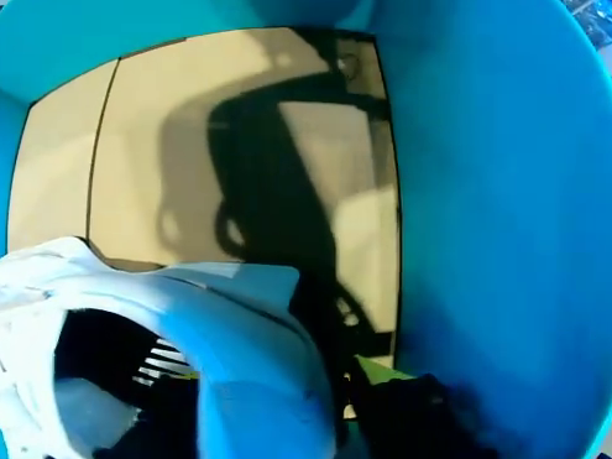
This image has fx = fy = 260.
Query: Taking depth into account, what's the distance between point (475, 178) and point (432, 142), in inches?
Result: Close to 1.5 in.
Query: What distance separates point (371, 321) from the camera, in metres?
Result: Maybe 0.146 m.
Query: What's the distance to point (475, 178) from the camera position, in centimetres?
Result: 8.3 cm, roughly.
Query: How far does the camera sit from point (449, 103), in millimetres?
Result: Approximately 93 mm.
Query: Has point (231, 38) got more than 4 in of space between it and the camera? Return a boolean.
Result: True
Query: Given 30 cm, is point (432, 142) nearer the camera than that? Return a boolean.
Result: True
